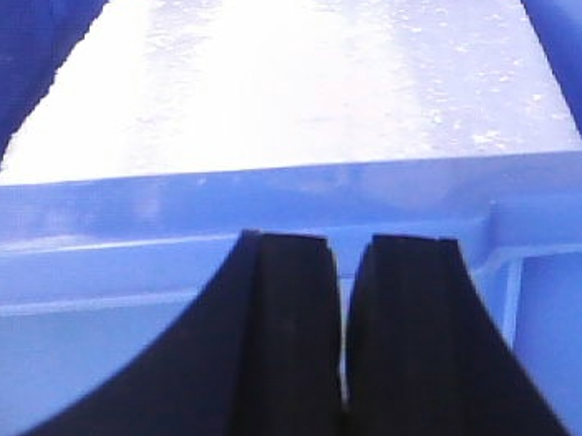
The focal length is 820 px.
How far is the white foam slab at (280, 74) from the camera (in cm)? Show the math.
Actual size ≈ 24.6 cm
Edge pixels: (48, 88), (546, 58)
Size in the image = √((546 - 48)² + (88 - 58)²) = 499 px
Depth = focal length × actual size / size in the image = 820 × 24.6 / 499 = 40.4 cm
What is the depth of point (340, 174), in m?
0.170
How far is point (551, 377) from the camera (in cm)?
20.7
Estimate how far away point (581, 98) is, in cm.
39.6
